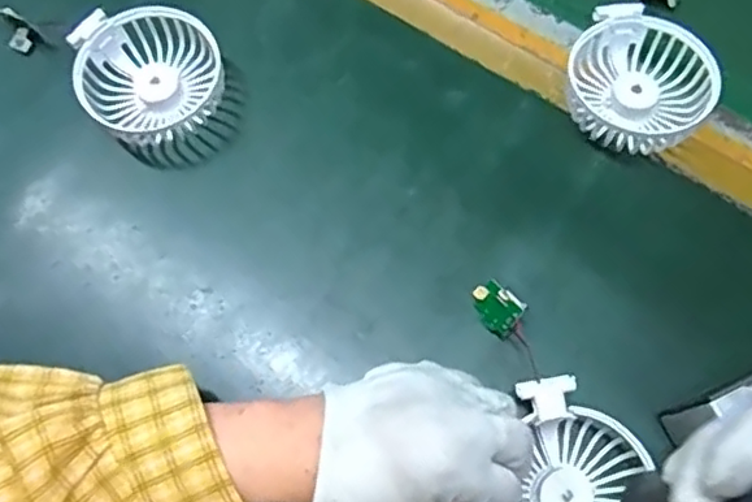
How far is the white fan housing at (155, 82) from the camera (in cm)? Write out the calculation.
Endpoints: (71, 74), (225, 73)
Real size ≈ 10.1 cm
Apparent size = √((225 - 71)² + (74 - 73)²) = 154 px
Focal length ≈ 730 px
Depth = focal length × real size / apparent size = 730 × 10.1 / 154 = 47.9 cm
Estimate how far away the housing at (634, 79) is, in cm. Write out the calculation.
Endpoints: (566, 79), (722, 79)
Real size ≈ 9.8 cm
Apparent size = 722 - 566 = 156 px
Depth = focal length × real size / apparent size = 730 × 9.8 / 156 = 45.9 cm
